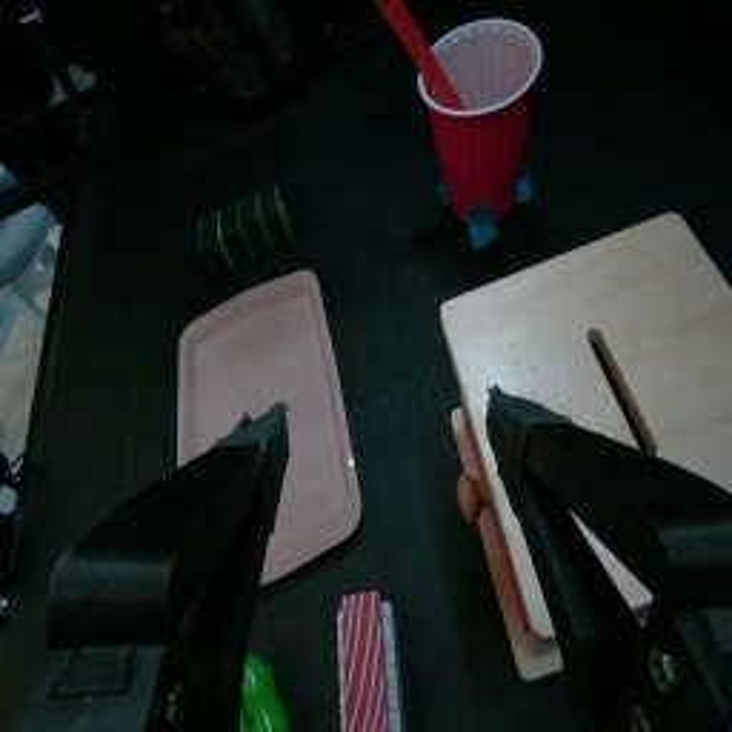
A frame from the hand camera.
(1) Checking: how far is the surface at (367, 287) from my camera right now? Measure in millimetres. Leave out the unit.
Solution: 448
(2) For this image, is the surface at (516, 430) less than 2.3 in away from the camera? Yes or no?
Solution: no
